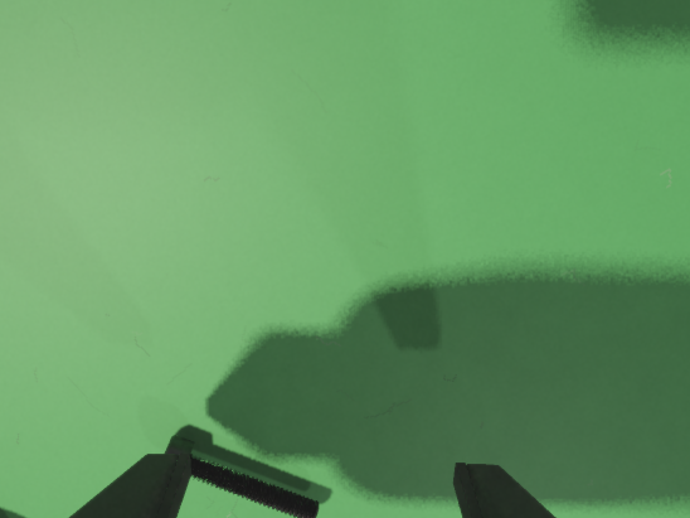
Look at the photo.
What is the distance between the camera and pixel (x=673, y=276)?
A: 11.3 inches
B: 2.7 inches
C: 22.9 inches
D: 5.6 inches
D: 5.6 inches

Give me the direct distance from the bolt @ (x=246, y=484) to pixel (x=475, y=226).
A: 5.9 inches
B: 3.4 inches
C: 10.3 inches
B: 3.4 inches

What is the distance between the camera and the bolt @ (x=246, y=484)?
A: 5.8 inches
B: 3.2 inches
A: 5.8 inches

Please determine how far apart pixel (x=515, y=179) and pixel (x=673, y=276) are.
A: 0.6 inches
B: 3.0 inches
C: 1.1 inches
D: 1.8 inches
D: 1.8 inches

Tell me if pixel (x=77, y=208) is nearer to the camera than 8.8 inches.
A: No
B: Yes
B: Yes

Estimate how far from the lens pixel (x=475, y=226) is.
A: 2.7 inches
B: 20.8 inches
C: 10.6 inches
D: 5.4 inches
D: 5.4 inches

